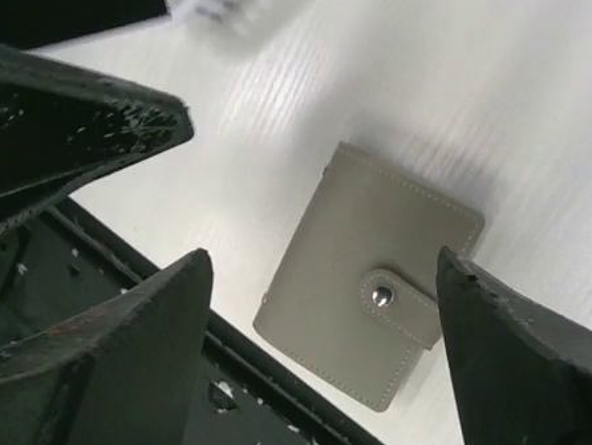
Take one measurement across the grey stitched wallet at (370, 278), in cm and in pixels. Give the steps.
Physical size ≈ 10.2 cm
Edges: (321, 377), (418, 183)
Apparent size = √((418 − 321)² + (377 − 183)²) = 217 px
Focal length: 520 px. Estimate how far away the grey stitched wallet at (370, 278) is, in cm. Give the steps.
Depth = focal length × physical size / apparent size = 520 × 10.2 / 217 = 24.4 cm
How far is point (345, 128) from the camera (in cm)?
25.8
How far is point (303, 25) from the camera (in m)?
0.264
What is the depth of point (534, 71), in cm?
22.7
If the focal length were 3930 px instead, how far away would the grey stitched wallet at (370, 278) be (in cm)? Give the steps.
Depth = focal length × physical size / apparent size = 3930 × 10.2 / 217 = 184.7 cm
